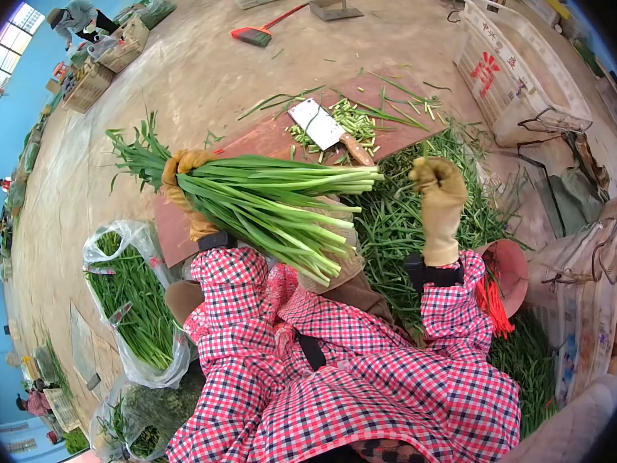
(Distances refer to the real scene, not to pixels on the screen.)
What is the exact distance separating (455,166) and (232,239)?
0.34m

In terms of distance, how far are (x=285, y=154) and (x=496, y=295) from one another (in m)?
0.90

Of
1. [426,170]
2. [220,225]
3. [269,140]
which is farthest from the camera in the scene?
[269,140]

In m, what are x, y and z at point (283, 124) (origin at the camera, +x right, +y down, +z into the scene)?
(-0.065, -0.291, 0.598)

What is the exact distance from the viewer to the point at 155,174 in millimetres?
326

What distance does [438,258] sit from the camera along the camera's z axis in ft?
1.00

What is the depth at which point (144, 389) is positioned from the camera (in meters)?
0.60

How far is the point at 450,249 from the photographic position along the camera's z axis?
0.29 metres

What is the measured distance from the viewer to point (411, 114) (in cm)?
54.5

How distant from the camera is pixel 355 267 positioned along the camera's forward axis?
17.82 inches

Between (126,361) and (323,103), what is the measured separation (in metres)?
1.07

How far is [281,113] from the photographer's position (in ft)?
1.99

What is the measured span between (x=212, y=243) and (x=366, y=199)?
1.687 ft

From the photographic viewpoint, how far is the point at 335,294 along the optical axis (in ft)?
1.42

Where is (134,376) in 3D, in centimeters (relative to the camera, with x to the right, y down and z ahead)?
(-60.6, 50.7, 54.1)

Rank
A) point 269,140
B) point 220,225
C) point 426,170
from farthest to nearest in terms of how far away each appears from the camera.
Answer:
point 269,140, point 220,225, point 426,170

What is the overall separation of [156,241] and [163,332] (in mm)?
348

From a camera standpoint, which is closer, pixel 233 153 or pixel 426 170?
pixel 426 170

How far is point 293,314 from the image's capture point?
474 mm

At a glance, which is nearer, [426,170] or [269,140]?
[426,170]

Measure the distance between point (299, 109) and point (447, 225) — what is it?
1.633 ft

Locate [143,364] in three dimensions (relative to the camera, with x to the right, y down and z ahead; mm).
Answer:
(-664, 539, 670)

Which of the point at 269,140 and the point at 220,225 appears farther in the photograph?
the point at 269,140
